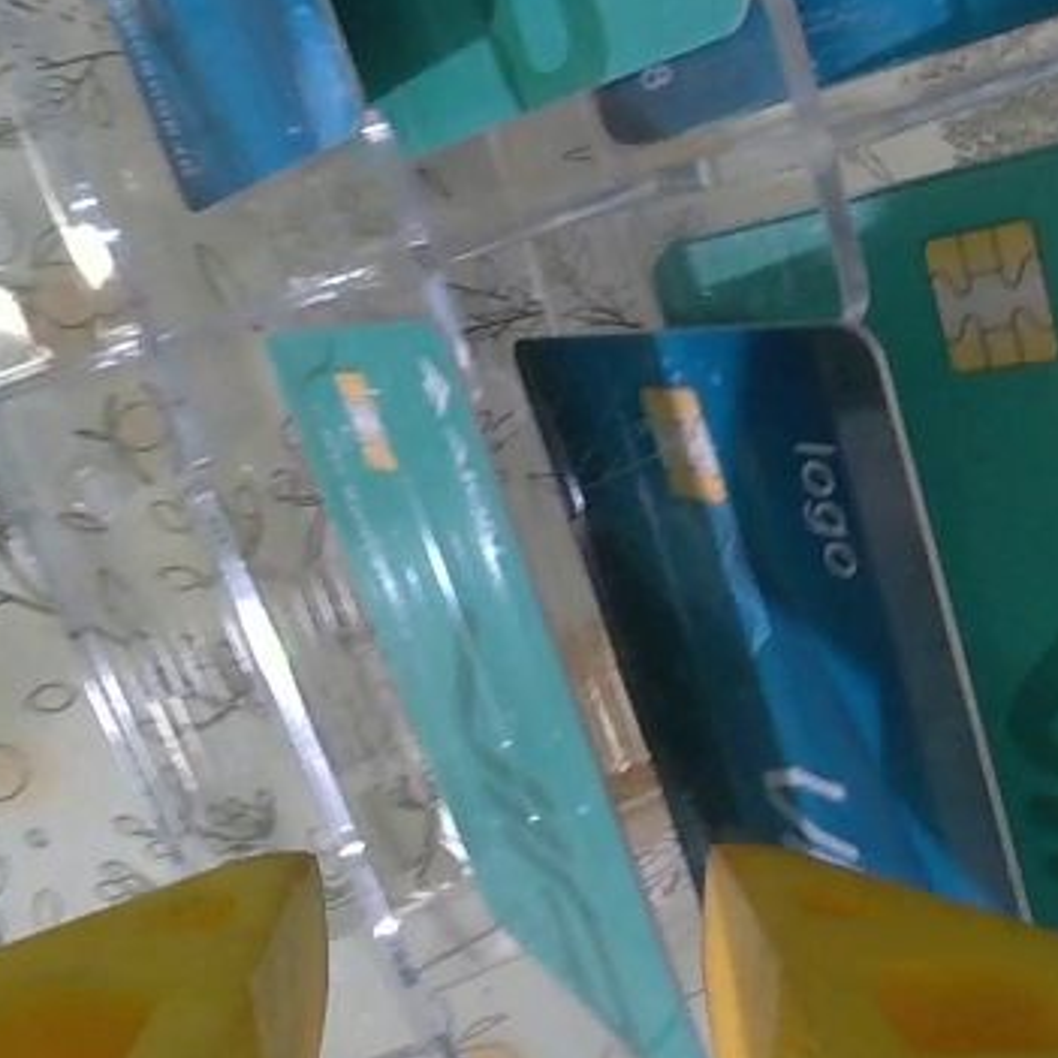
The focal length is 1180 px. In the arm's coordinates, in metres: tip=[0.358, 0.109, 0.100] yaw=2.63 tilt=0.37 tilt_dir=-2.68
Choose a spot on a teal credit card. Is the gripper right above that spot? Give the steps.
Teal credit card: pixel (378, 396)
Going straight down, the gripper lands at: (435, 726)
Gap right in the picture ≈ -0.007 m
Gap up in the picture ≈ 0.039 m
Picture right, in the arm's axes = (cos(yaw), sin(yaw)) = (cos(2.63), sin(2.63)) = (-0.872, 0.490)
Picture up, in the arm's axes = (-sin(yaw), cos(yaw)) = (-0.490, -0.872)
Move = gap right × picture right + gap up × picture up = -0.007 × (-0.872, 0.490) + 0.039 × (-0.490, -0.872) = (-0.013, -0.037) m
New position = tip + move = (0.358, 0.109) + (-0.013, -0.037) = (0.345, 0.072) m
Length of the move = √((-0.013)² + (-0.037)²) = 0.039 m
Lined up (within 0.02 m)? 0.039 ≥ 0.02, so no
